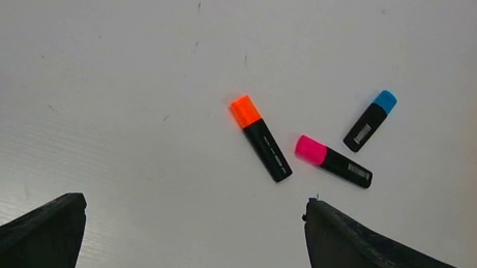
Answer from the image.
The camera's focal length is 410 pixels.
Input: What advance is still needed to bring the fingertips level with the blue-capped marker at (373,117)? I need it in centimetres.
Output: about 29.2 centimetres
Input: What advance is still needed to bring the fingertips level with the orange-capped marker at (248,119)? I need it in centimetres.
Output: about 24.2 centimetres
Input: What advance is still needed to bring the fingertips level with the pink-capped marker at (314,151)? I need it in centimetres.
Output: about 22.6 centimetres
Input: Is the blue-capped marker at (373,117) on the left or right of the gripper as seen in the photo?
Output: right
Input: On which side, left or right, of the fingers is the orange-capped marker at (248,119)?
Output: right
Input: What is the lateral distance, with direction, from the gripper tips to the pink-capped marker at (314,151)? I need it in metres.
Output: 0.126 metres to the right
